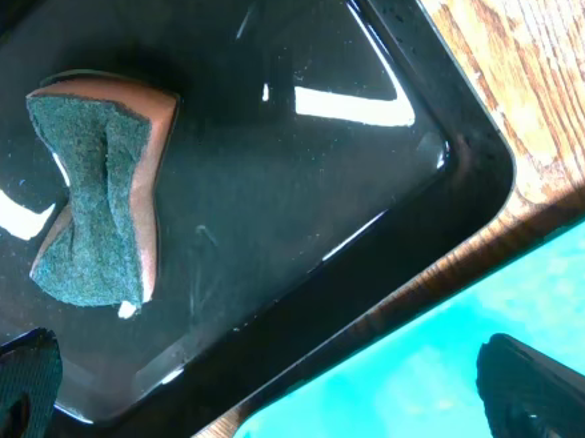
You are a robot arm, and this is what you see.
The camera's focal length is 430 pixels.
In this wrist-cam shot, is the black tray at (211, 56) right of the fingers? (yes/no) No.
How far is the black tray at (211, 56) from the tool's pointing line, up or down, in the wrist camera image (cm)? Roughly is fine. Up 5 centimetres.
Question for the scene: gripper goes 20 centimetres ahead in its facing direction — is the black tray at (211, 56) still beyond it? (yes/no) No.
